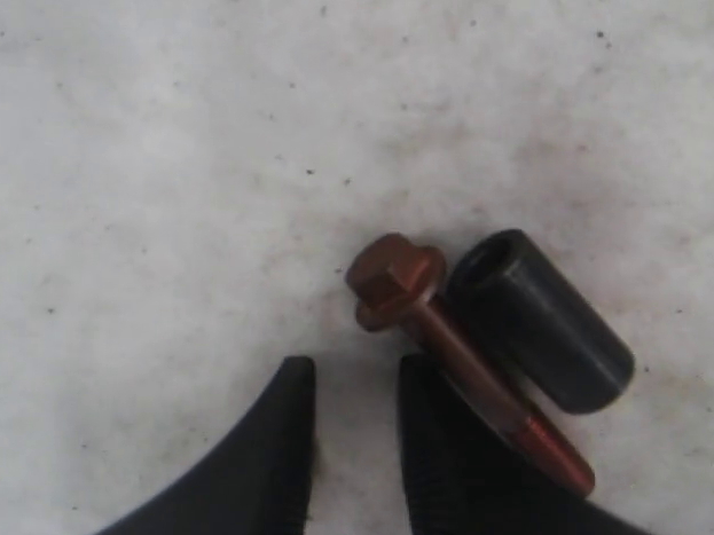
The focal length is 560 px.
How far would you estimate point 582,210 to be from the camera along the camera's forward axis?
0.350ft

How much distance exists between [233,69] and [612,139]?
69mm

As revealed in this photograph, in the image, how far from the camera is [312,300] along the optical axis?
0.387 ft

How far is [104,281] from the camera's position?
119mm

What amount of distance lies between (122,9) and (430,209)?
2.58 inches

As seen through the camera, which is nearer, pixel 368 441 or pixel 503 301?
pixel 503 301

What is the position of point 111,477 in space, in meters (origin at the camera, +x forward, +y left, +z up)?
(0.142, 0.060, -0.051)

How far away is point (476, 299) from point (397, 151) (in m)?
0.031

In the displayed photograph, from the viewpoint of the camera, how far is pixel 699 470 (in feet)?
0.431

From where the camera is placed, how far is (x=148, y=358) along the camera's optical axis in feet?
0.415

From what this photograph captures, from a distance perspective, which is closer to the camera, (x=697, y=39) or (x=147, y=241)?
(x=697, y=39)

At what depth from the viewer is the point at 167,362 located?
12.7 cm

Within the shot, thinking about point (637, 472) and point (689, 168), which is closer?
point (689, 168)

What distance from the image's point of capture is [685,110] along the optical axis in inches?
3.87

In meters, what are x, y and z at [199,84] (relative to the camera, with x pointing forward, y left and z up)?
(0.101, 0.028, 0.033)

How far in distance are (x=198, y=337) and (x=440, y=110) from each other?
0.229 feet

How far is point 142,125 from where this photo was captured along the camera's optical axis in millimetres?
105
